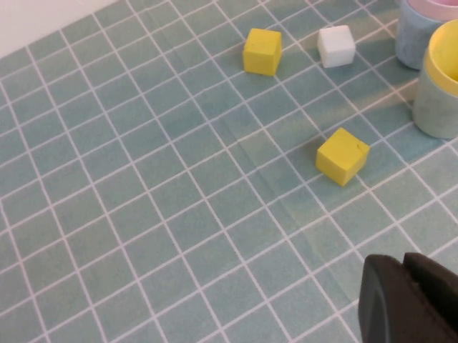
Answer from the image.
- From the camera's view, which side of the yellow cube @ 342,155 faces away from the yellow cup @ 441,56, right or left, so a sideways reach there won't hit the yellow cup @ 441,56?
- left
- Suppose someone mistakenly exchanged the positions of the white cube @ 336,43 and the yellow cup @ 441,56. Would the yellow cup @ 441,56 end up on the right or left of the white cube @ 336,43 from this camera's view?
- left
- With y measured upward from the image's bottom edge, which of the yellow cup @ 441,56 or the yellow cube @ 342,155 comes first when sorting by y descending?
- the yellow cup
